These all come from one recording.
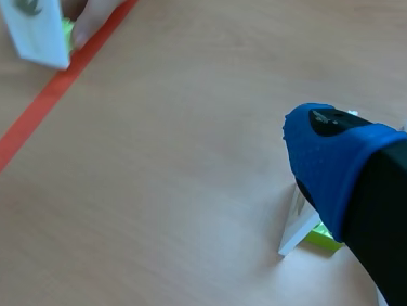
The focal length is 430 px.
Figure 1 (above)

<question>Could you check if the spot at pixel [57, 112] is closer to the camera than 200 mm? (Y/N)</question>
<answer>N</answer>
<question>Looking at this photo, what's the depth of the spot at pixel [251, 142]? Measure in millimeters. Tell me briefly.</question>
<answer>About 364 mm.</answer>
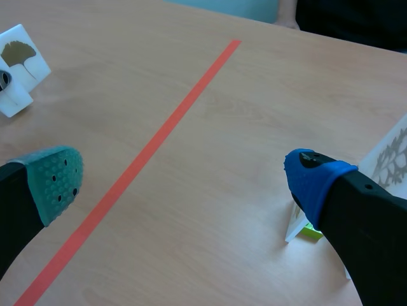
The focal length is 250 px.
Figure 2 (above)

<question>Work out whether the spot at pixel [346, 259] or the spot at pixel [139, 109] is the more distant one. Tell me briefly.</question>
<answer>The more distant is the spot at pixel [139, 109].</answer>
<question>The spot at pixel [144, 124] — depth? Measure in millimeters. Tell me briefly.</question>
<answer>That's 415 mm.</answer>
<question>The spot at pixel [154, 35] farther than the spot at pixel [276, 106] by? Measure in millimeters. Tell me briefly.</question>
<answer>Estimated 137 mm.</answer>
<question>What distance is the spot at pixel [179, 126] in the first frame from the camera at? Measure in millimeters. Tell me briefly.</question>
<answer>Maybe 365 mm.</answer>
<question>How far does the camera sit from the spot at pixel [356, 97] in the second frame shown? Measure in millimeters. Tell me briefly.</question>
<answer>Approximately 441 mm.</answer>
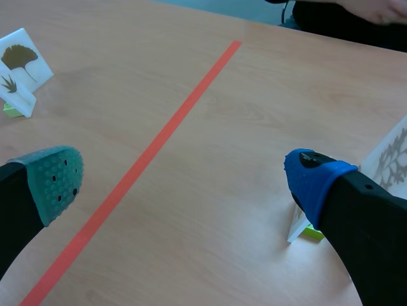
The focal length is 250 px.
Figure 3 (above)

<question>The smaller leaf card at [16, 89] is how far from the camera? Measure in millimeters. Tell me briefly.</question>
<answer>419 mm or so.</answer>
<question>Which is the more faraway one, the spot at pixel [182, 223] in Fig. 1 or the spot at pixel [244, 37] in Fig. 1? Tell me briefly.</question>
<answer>It's the spot at pixel [244, 37] in Fig. 1.</answer>
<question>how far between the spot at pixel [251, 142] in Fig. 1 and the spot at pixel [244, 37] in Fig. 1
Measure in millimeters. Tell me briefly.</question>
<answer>119 mm or so.</answer>
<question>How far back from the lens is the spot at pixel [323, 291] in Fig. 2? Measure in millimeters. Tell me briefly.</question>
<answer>Roughly 273 mm from the viewpoint.</answer>
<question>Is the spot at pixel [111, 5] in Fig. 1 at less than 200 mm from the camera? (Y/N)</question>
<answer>N</answer>
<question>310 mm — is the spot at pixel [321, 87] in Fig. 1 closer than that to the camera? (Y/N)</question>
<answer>N</answer>
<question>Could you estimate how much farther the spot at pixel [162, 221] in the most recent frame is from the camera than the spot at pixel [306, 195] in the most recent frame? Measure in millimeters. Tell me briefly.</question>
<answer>Around 223 mm, I think.</answer>
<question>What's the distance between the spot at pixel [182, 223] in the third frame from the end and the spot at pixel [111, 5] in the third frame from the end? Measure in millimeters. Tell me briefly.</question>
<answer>About 199 mm apart.</answer>
